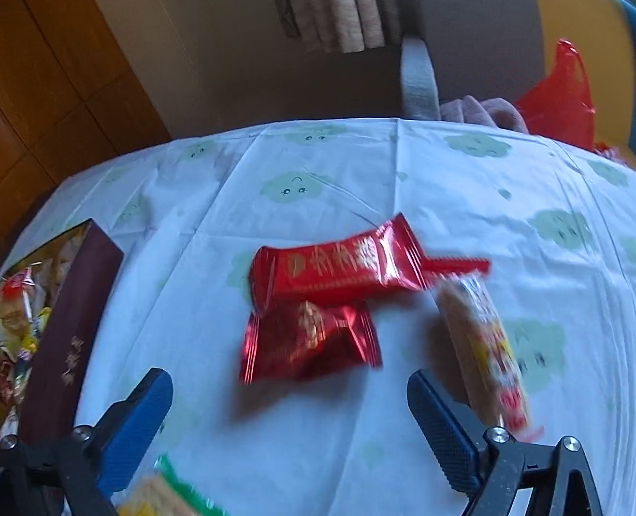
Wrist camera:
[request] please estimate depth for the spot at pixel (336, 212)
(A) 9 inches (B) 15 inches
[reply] (A) 9 inches
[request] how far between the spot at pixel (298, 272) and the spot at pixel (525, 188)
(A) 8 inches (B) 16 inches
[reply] (A) 8 inches
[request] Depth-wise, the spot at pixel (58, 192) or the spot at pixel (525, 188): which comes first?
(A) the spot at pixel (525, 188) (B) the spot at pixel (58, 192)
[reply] (A) the spot at pixel (525, 188)
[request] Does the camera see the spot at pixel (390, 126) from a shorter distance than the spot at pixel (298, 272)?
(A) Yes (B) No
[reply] (B) No
